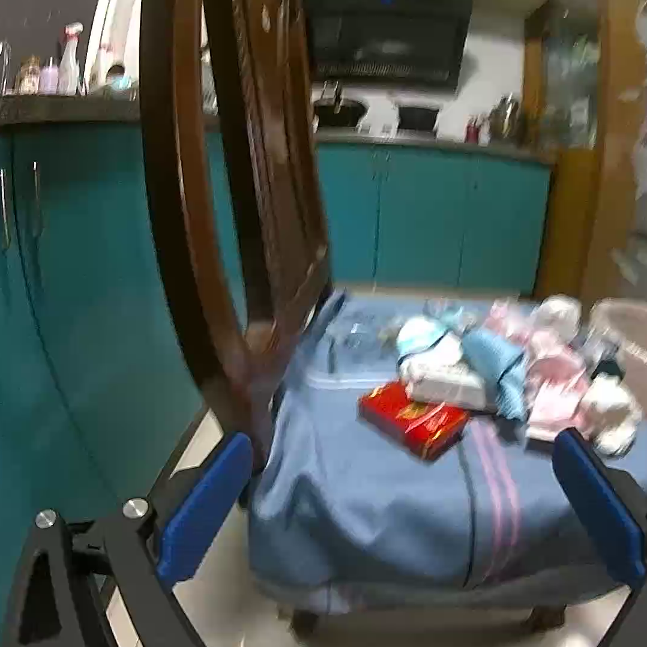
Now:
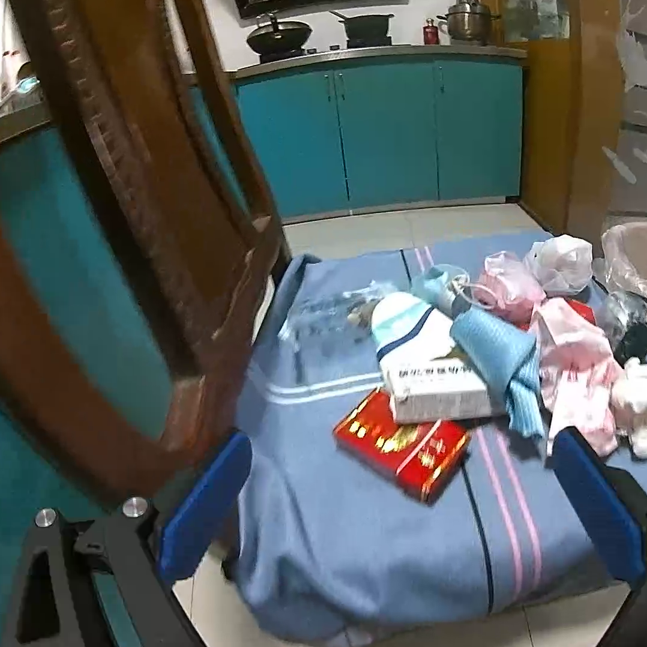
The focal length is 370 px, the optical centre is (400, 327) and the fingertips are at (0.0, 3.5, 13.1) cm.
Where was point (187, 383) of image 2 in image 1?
[261, 327]
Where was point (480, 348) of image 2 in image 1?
[480, 352]
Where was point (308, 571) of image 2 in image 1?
[321, 490]
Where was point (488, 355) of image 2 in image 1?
[485, 357]
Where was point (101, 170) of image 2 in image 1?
[249, 157]
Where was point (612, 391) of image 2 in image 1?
[583, 397]
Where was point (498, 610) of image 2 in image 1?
[475, 579]
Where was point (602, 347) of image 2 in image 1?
[575, 365]
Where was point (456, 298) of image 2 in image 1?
[466, 329]
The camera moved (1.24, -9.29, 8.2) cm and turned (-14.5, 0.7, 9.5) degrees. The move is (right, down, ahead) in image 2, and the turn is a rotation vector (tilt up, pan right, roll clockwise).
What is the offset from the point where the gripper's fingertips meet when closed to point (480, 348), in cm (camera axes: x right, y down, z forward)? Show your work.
Same point in image 1: (480, 352)
Lens distortion: small
Corrected for the turn = (480, 352) rotated by (14.5, -0.7, -9.5) degrees = (472, 244)
Shift in y = 244 − 348 = -104 px
Pixels from centre = 244 − 327 = -83 px
Depth = (focal length × move down − pixels from centre × move ahead) ÷ shift = (370 × (-9.29) − (-83) × 8.2) ÷ (-104) = (-3437.3 − (-680.6)) ÷ (-104) = -2756.7 ÷ (-104) = 26.5 cm
Right of the camera ≈ 5.9 cm
Down from the camera ≈ 1.5 cm
Offset = (right, down, depth) − fingertips = (5.9, 1.5, 26.5) − (0.0, 3.5, 13.1) = (5.9, -2.0, 13.4) cm
Between the fingers? no
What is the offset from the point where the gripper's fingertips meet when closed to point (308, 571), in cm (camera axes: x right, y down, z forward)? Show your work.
Same point in image 1: (321, 490)
Lens distortion: too large to triangulate
Estimated depth ≈ 19.7 cm
Right of the camera ≈ -5.9 cm
Down from the camera ≈ 15.9 cm
Offset = (right, down, depth) − fingertips = (-5.9, 15.9, 19.7) − (0.0, 3.5, 13.1) = (-5.9, 12.4, 6.6) cm
Between the fingers? no
